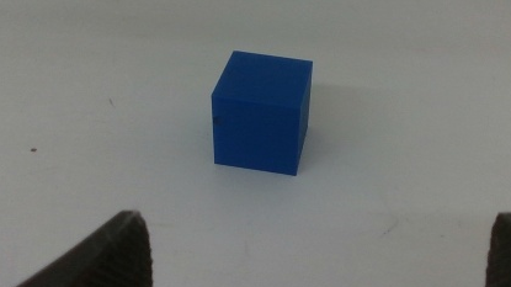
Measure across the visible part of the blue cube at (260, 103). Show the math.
Actual span: about 6.7 cm
Endpoints: (252, 168), (267, 56)
Span in pixels = sqrt((267 - 252)^2 + (168 - 56)^2) = 113 px
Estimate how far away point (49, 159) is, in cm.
32.7
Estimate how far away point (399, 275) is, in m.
0.269
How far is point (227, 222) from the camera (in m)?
0.293
